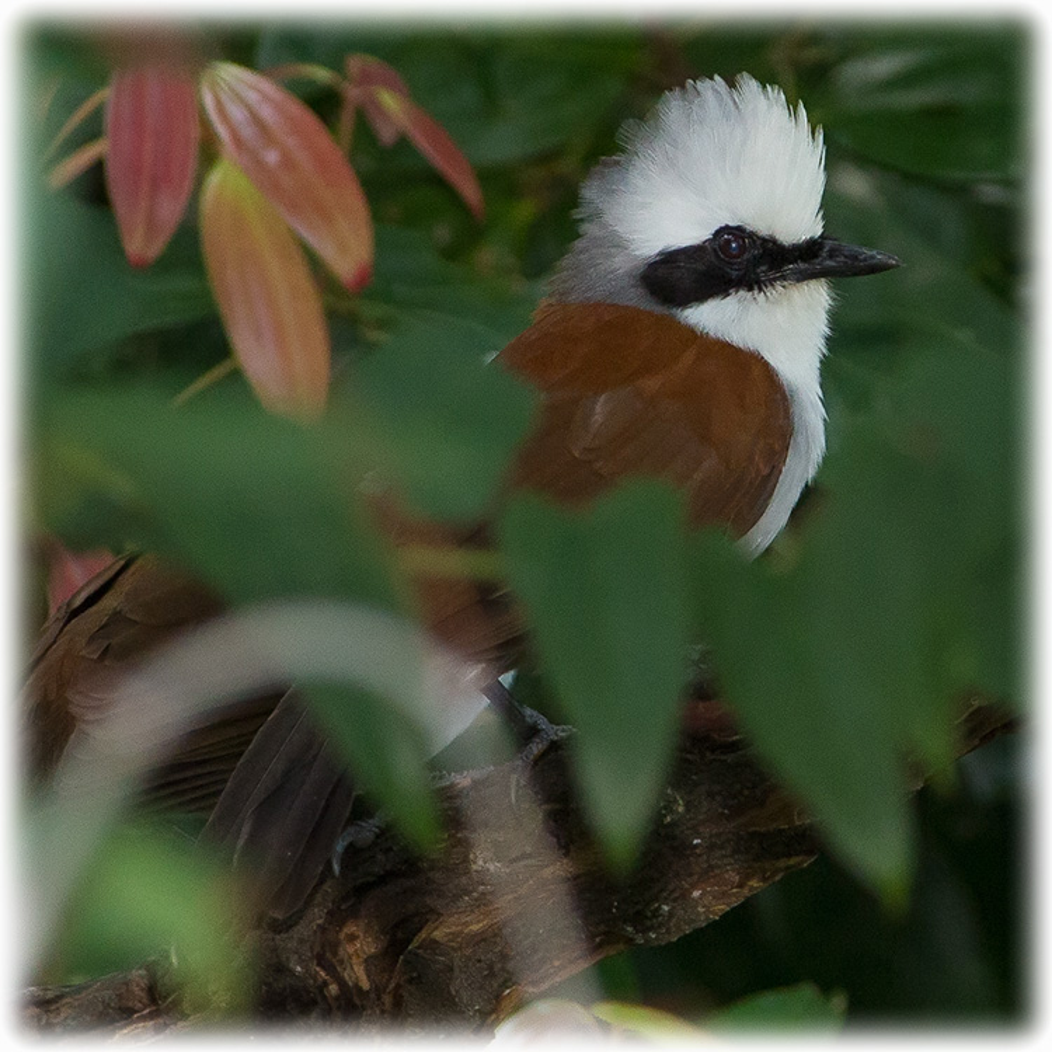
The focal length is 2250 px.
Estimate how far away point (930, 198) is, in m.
0.704
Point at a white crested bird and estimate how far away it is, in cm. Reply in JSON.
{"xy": [616, 406], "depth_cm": 51.4}
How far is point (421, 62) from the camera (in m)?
0.629
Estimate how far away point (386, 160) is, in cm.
65.8
